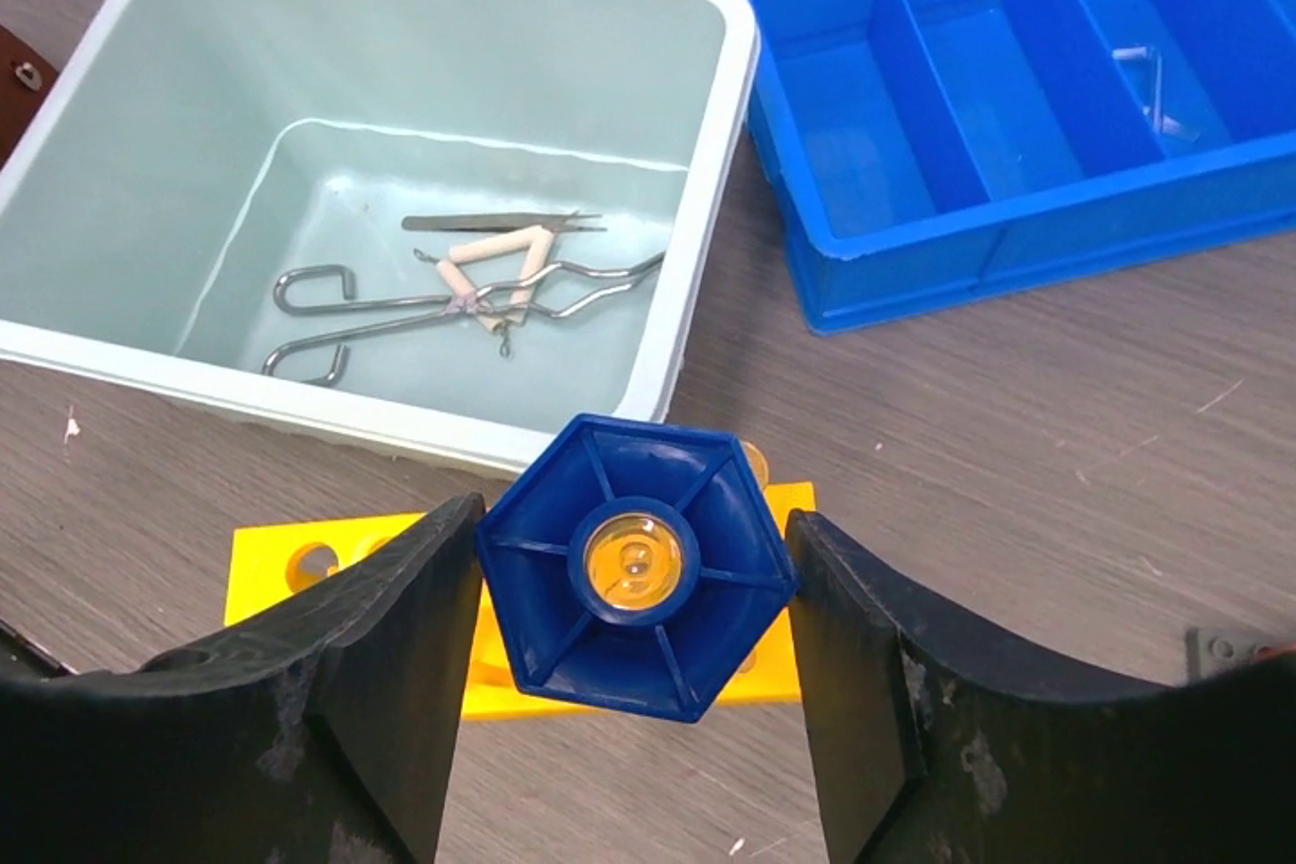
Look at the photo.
Prompt: How wide must the gripper open to fit around the blue hexagonal cap at (641, 656)?
Response: about 5.5 cm

Prompt: Please tell me the depth of the blue divided tray at (1012, 144) as seen from the camera.
Response: about 43.2 cm

Prompt: How far from the camera would you say the blue hexagonal cap at (641, 656) is?
Response: about 13.3 cm

Prompt: What is the true 3D distance from the blue divided tray at (1012, 144) to the blue hexagonal cap at (641, 656)?
Response: about 41.3 cm

